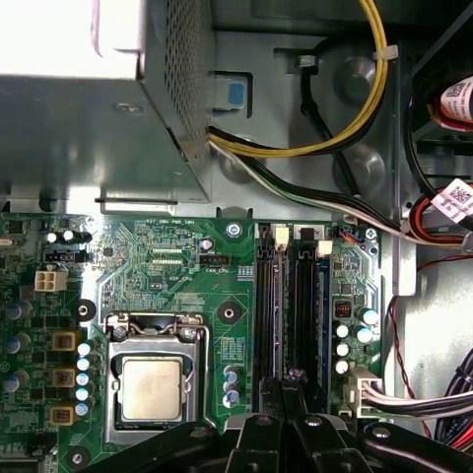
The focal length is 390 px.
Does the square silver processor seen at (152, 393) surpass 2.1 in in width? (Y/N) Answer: N.
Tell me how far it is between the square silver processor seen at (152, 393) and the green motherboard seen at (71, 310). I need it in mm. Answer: 59 mm.
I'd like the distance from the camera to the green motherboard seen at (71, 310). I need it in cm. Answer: 20.0 cm.
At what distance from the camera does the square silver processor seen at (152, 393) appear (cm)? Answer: 19.5 cm.
